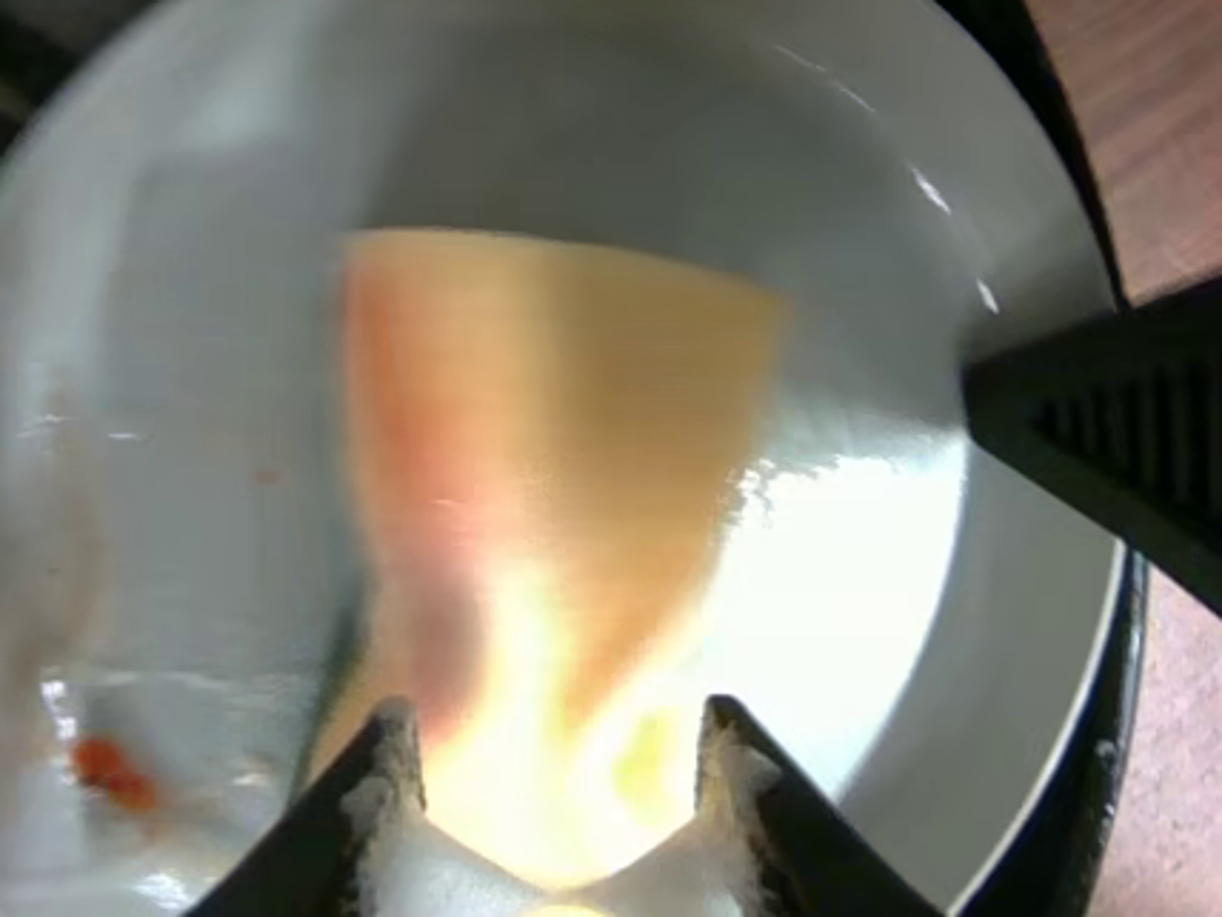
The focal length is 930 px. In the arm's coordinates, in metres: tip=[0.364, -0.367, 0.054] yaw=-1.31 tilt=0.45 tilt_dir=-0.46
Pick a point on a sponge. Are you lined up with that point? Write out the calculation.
Sponge: pixel (541, 481)
Spot straight below the gripper: (461, 603)
Error right in the image ≈ 0.013 m
Error up in the image ≈ 0.018 m
Image right, in the arm's axes = (cos(yaw), sin(yaw)) = (cos(-1.31), sin(-1.31)) = (0.258, -0.966)
Image up, in the arm's axes = (-sin(yaw), cos(yaw)) = (0.966, 0.258)
Move = error right × image right + error up × image up = 0.013 × (0.258, -0.966) + 0.018 × (0.966, 0.258) = (0.021, -0.008) m
Goal = tip + move = (0.364, -0.367) + (0.021, -0.008) = (0.385, -0.375) m
Length of the move = √(0.021² + (-0.008)²) = 0.022 m
Lined up (within 0.02 m)? 0.022 ≥ 0.02, so no
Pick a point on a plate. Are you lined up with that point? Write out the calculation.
Plate: pixel (24, 335)
Spot straight below the gripper: (461, 603)
Error right in the image ≈ -0.058 m
Error up in the image ≈ 0.040 m
Image right, in the arm's axes = (cos(yaw), sin(yaw)) = (cos(-1.31), sin(-1.31)) = (0.258, -0.966)
Image up, in the arm's axes = (-sin(yaw), cos(yaw)) = (0.966, 0.258)
Move = error right × image right + error up × image up = -0.058 × (0.258, -0.966) + 0.040 × (0.966, 0.258) = (0.024, 0.066) m
Goal = tip + move = (0.364, -0.367) + (0.024, 0.066) = (0.388, -0.301) m
Length of the move = √(0.024² + 0.066²) = 0.070 m
Lined up (within 0.02 m)? 0.070 ≥ 0.02, so no
